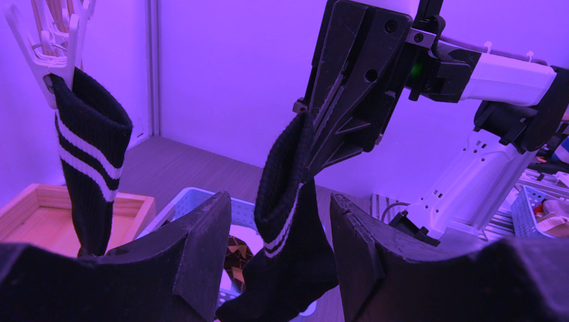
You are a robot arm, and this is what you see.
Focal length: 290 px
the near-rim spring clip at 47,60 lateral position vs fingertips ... Left 122 millimeters
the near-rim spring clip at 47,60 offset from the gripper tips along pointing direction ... 56 millimeters
